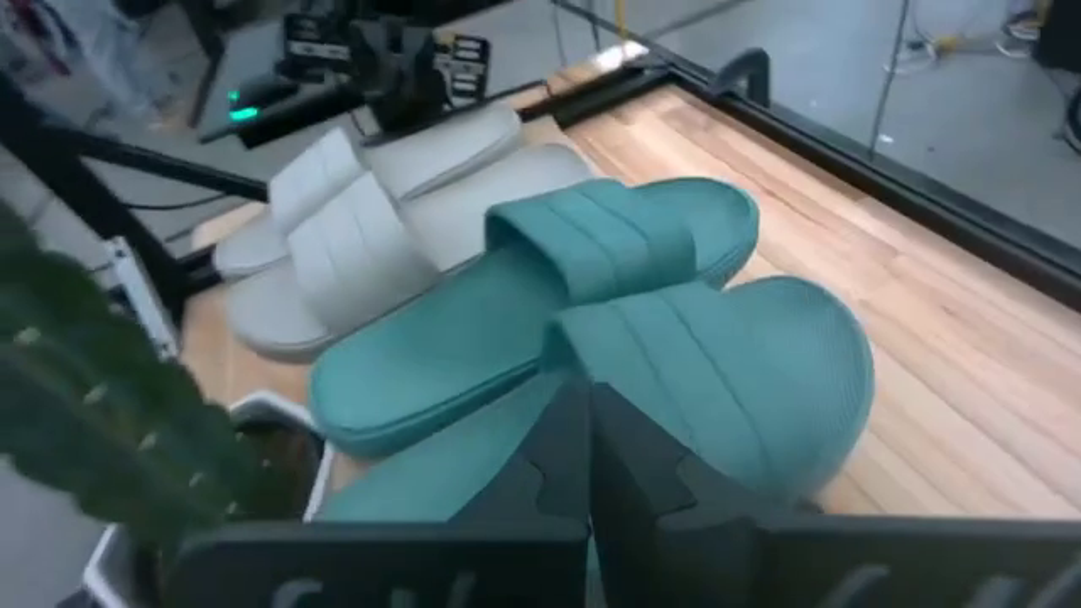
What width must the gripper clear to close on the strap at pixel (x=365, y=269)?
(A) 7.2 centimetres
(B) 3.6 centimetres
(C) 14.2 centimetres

A

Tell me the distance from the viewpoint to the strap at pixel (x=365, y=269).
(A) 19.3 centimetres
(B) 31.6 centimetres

B

